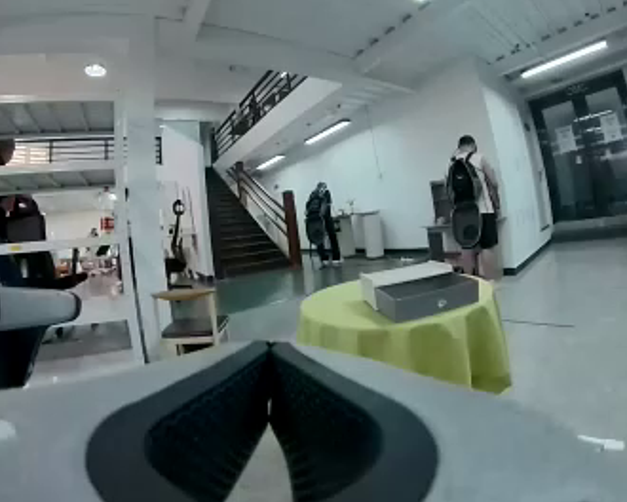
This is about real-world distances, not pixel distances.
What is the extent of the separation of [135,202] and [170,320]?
930 mm

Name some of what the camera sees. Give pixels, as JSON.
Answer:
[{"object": "box", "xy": [418, 288]}]

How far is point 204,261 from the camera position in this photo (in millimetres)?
4116

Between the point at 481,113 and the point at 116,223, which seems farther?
the point at 481,113

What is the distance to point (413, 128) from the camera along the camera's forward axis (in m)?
3.96

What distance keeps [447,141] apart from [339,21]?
2168 millimetres

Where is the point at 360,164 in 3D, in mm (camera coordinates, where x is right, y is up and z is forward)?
(842, 1504, 4905)

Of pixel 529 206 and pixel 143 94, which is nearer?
pixel 143 94

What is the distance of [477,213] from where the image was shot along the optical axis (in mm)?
2680

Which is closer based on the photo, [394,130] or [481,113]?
[481,113]

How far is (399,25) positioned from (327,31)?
785 millimetres

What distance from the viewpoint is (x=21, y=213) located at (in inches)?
58.88

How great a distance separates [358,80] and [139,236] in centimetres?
301.4

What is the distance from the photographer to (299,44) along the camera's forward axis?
2.60 m

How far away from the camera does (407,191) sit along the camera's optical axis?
4.26 metres

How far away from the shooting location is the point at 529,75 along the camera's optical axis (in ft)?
9.81

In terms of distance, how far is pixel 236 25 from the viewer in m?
2.11

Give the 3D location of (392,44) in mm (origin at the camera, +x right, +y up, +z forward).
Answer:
(913, 2170, 2587)
